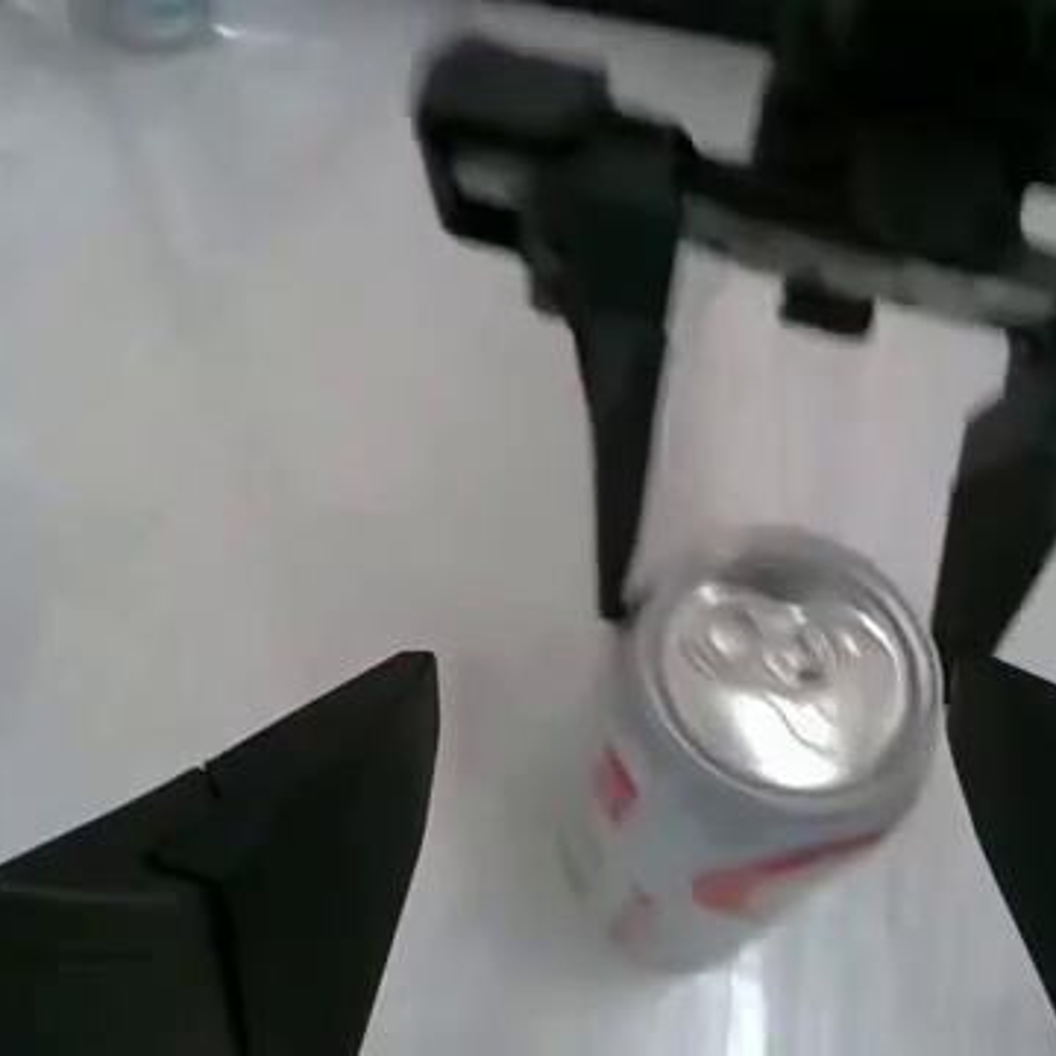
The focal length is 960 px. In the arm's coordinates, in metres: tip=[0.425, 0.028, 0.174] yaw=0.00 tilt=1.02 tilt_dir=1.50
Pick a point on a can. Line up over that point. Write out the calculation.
Can: at (761, 737)
Where the gripper would land: (576, 1008)
Error right in the picture ≈ 0.017 m
Error up in the picture ≈ 0.014 m
Picture right, in the arm's axes = (cos(yaw), sin(yaw)) = (cos(0.00), sin(0.00)) = (1.000, 0.000)
Picture up, in the arm's axes = (-sin(yaw), cos(yaw)) = (0.000, 1.000)
Move = error right × picture right + error up × picture up = 0.017 × (1.000, 0.000) + 0.014 × (0.000, 1.000) = (0.017, 0.014) m
New position = tip + move = (0.425, 0.028) + (0.017, 0.014) = (0.442, 0.042) m
Length of the move = √(0.017² + 0.014²) = 0.022 m
Lined up before the move (within 0.02 m)? 0.022 ≥ 0.02, so no
